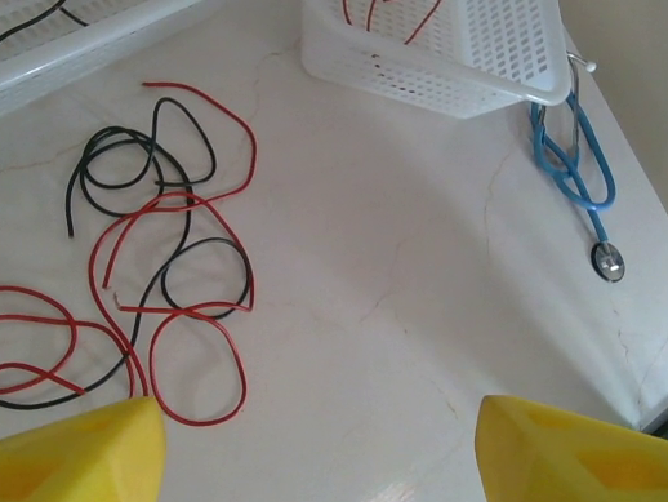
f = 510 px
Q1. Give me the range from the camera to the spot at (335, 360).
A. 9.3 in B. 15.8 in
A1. B. 15.8 in

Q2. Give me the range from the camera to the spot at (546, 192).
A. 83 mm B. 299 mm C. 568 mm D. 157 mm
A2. C. 568 mm

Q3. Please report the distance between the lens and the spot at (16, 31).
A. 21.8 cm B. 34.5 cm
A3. B. 34.5 cm

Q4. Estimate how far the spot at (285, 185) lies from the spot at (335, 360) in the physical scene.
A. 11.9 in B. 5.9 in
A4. B. 5.9 in

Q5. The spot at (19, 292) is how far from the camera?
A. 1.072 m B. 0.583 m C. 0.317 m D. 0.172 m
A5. C. 0.317 m

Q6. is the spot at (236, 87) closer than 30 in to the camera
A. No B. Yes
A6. B. Yes

